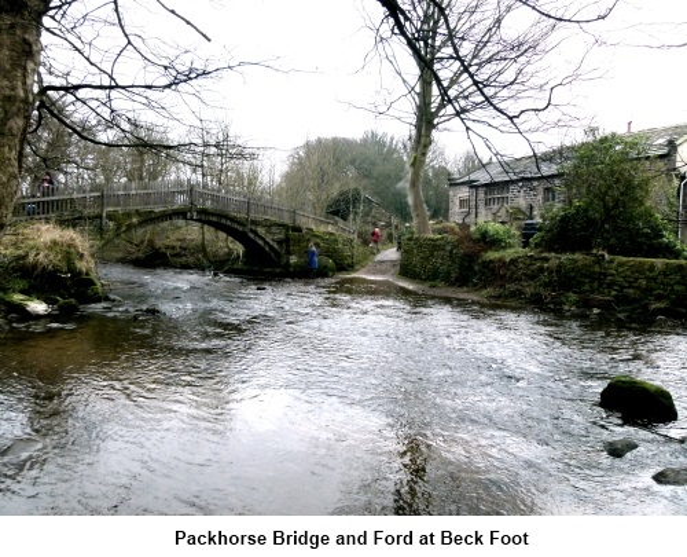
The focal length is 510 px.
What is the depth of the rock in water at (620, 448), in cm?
426.6
